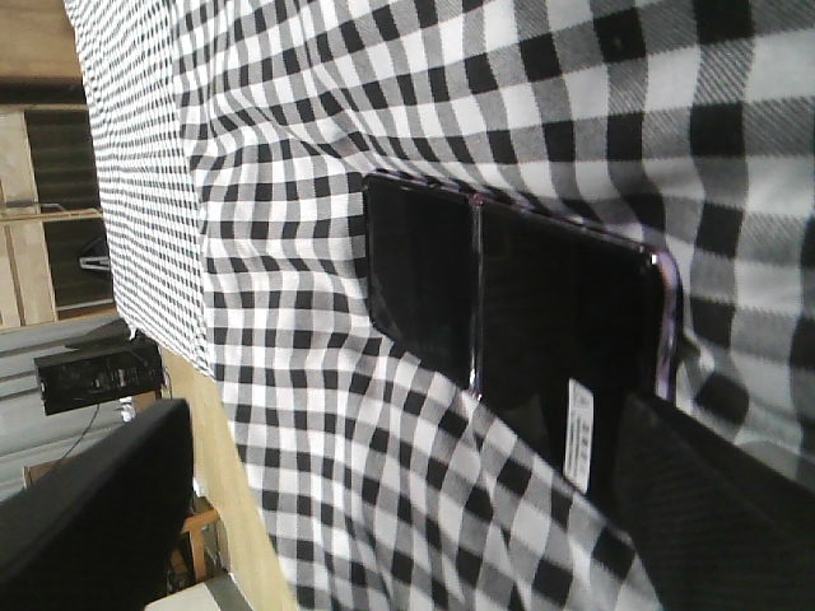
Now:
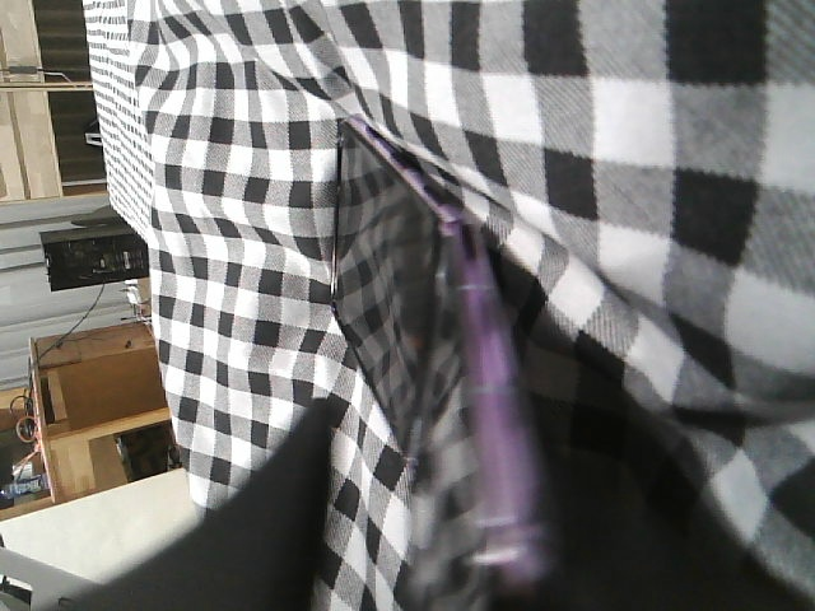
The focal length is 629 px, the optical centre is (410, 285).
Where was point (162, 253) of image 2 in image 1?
[216, 294]
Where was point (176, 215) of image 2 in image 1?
[230, 259]
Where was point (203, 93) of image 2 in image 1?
[247, 167]
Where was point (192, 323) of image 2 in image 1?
[243, 344]
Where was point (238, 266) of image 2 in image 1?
[278, 292]
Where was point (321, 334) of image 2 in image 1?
[346, 332]
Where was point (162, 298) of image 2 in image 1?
[216, 329]
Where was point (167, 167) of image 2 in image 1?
[222, 223]
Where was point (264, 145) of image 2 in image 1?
[296, 197]
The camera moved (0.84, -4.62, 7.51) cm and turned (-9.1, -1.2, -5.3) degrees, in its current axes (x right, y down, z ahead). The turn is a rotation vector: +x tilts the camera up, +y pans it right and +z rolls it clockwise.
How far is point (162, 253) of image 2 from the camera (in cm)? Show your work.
Match in image 1: (216, 294)
Lens distortion: small
Without the rotation = (216, 294) rotated by (9.1, 1.2, 5.3) degrees = (233, 176)
Disparity in y = 176 - 253 = -77 px
Pixels from centre = 176 - 285 = -109 px
Depth = (focal length × move down - pixels from centre × move ahead) / disparity = (629 × (-4.62) - (-109) × 7.51) / (-77) = (-2905.98 - (-818.59)) / (-77) = -2087.39 / (-77) = 27.1 cm
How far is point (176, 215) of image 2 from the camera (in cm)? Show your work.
Match in image 1: (230, 259)
Lens distortion: small
Without the rotation = (230, 259) rotated by (9.1, 1.2, 5.3) degrees = (248, 142)
Disparity in y = 142 - 215 = -73 px
Pixels from centre = 142 - 285 = -143 px
Depth = (focal length × move down - pixels from centre × move ahead) / disparity = (629 × (-4.62) - (-143) × 7.51) / (-73) = (-2905.98 - (-1073.93)) / (-73) = -1832.05 / (-73) = 25.1 cm
